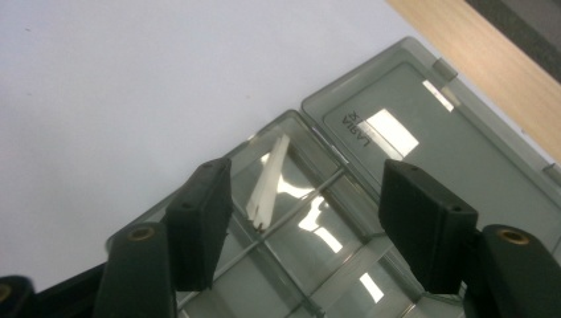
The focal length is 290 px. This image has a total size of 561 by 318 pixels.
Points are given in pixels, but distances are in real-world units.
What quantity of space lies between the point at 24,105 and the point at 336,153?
233 millimetres

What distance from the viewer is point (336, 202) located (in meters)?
0.204

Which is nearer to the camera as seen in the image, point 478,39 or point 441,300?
point 441,300

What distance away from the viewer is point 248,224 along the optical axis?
194 millimetres

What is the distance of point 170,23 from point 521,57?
33.3 cm

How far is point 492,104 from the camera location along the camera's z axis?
233 mm

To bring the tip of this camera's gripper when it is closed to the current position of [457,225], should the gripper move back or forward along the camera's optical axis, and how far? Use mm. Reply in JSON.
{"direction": "back", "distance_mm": 45}

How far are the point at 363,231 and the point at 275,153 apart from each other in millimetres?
81

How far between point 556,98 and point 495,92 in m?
0.059

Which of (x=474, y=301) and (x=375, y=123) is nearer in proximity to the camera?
(x=474, y=301)

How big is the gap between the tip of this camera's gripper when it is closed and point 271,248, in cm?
9.6

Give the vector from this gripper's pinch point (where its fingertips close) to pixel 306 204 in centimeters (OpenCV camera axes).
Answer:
(1.0, 2.5, 8.9)

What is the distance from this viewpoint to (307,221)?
198mm

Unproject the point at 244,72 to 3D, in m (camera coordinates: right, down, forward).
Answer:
(-0.029, -0.070, 0.232)

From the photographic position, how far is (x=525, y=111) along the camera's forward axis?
25.9cm

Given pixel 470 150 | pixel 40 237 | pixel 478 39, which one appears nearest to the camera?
pixel 40 237

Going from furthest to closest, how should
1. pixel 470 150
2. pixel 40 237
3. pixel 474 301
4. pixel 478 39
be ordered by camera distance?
pixel 478 39, pixel 470 150, pixel 40 237, pixel 474 301

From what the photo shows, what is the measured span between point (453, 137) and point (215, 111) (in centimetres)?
18.5

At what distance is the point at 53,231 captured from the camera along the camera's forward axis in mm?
186

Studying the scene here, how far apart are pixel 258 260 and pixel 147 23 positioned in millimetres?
210

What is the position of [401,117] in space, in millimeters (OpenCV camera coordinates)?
(95, -32, 224)

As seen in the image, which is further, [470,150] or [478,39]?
[478,39]

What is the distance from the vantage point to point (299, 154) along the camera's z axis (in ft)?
0.694

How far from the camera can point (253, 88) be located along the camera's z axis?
22.8 centimetres

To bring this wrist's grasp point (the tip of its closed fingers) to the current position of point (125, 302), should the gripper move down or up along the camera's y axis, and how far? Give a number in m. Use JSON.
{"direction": "down", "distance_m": 0.017}

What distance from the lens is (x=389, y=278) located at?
19.1cm

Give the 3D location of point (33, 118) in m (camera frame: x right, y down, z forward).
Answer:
(-0.179, -0.029, 0.208)
